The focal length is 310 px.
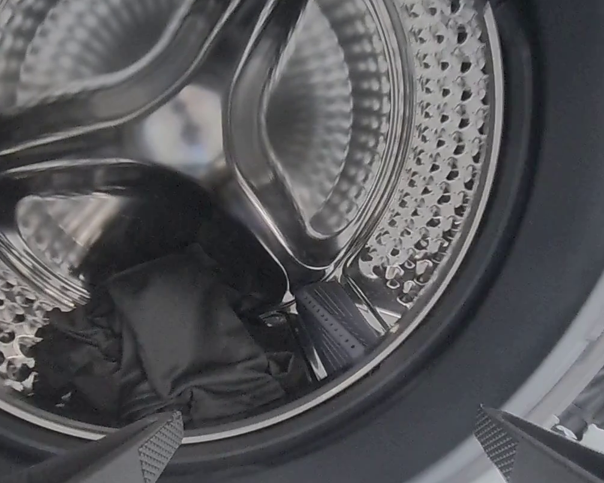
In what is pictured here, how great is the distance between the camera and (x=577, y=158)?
0.090 m

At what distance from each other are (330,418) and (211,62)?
0.300 meters

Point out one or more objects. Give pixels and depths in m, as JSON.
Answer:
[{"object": "dark garment", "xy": [166, 348], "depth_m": 0.220}, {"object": "steel drum", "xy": [141, 37], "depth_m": 0.236}]

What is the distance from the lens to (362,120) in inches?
14.15

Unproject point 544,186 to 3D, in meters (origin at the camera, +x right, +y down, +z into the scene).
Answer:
(0.102, -0.025, 0.109)

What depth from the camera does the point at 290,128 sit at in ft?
1.094

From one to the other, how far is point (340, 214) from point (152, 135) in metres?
0.242

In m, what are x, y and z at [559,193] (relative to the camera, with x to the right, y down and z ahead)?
(0.104, -0.021, 0.102)

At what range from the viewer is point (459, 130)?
0.941 ft

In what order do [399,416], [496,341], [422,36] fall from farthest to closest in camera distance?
[422,36] → [399,416] → [496,341]

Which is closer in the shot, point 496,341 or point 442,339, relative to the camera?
point 496,341

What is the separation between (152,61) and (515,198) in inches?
11.63

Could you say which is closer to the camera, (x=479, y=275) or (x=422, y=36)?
(x=479, y=275)

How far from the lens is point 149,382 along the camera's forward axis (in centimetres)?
20.6

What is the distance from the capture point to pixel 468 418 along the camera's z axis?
0.408ft

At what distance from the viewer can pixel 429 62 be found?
28.3 cm

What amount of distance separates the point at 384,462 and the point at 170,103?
0.320 m

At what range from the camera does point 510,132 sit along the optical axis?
124mm
